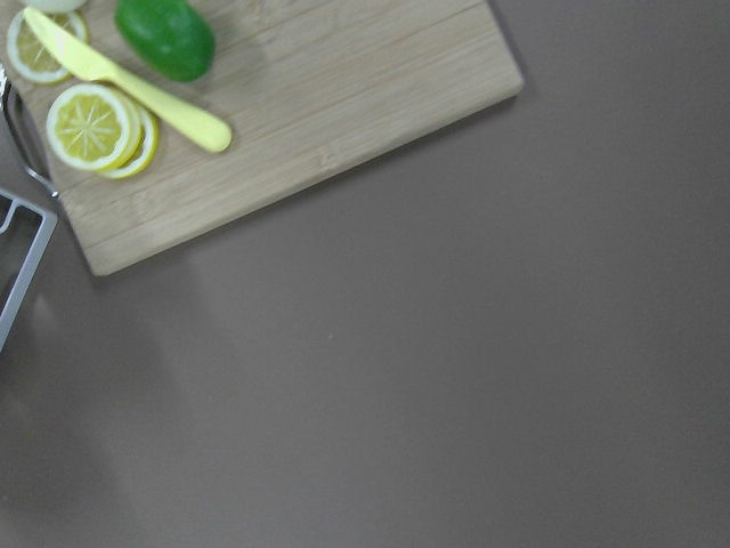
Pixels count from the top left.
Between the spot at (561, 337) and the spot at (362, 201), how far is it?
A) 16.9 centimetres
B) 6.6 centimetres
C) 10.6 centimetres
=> A) 16.9 centimetres
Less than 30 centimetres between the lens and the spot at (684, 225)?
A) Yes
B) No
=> B) No
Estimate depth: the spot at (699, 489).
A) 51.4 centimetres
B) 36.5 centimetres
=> B) 36.5 centimetres
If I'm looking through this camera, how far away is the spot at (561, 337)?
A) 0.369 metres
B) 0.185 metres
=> A) 0.369 metres
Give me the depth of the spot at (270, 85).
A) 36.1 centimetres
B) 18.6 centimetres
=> A) 36.1 centimetres
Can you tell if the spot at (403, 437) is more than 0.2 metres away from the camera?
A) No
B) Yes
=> B) Yes
